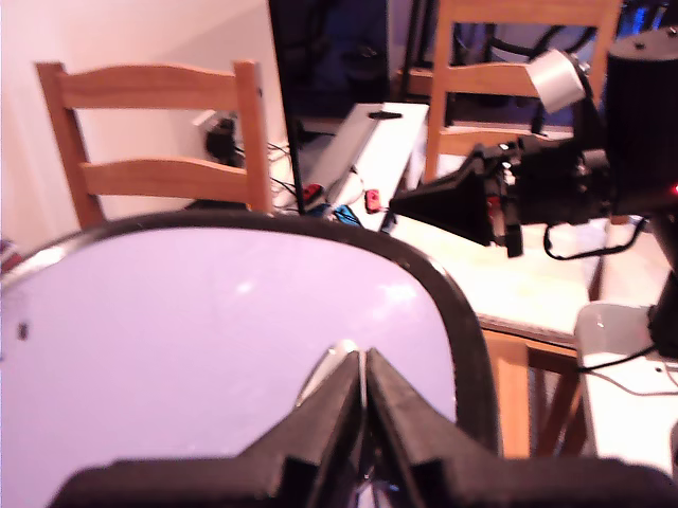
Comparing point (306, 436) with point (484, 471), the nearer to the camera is point (484, 471).
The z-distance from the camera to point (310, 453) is 80 millimetres.
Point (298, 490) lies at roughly 63 millimetres from the camera.
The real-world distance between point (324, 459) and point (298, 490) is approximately 17 millimetres.
